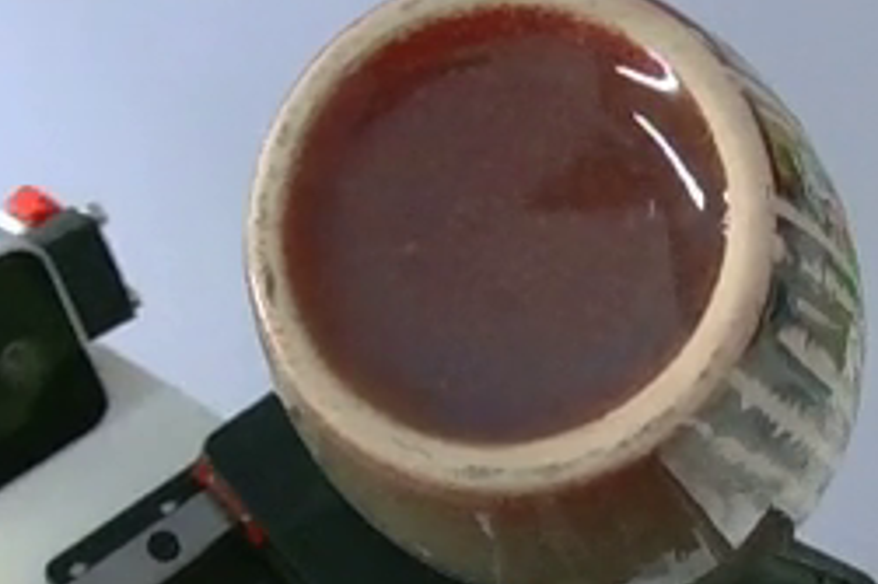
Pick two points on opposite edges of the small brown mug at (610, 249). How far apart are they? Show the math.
Physical span ≈ 4.4 cm
Opposite edges: (297, 426), (806, 140)
Span in the image = √((806 - 297)² + (426 - 140)²) = 584 px
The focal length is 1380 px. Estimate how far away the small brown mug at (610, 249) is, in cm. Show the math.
Distance = focal length × physical span / span in the image = 1380 × 4.4 / 584 = 10.4 cm
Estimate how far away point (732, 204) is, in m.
0.10
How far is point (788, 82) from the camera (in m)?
0.71
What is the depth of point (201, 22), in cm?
63.9
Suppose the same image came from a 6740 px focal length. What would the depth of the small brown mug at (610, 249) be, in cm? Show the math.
Distance = focal length × physical span / span in the image = 6740 × 4.4 / 584 = 50.8 cm
